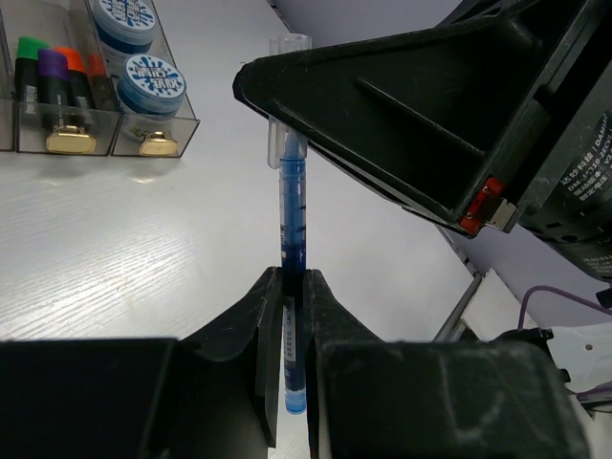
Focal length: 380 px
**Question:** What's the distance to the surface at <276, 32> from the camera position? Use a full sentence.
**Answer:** The depth of the surface at <276, 32> is 717 mm.

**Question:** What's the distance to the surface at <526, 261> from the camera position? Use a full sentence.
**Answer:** The depth of the surface at <526, 261> is 698 mm.

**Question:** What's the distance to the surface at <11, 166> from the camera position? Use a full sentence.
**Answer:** The depth of the surface at <11, 166> is 334 mm.

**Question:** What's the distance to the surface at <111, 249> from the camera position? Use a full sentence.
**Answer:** The depth of the surface at <111, 249> is 349 mm.

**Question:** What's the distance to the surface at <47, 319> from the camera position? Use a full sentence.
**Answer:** The depth of the surface at <47, 319> is 294 mm.

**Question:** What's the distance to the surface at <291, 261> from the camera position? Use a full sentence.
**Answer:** The depth of the surface at <291, 261> is 139 mm.

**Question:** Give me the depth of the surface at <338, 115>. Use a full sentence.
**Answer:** The camera is separated from the surface at <338, 115> by 119 mm.

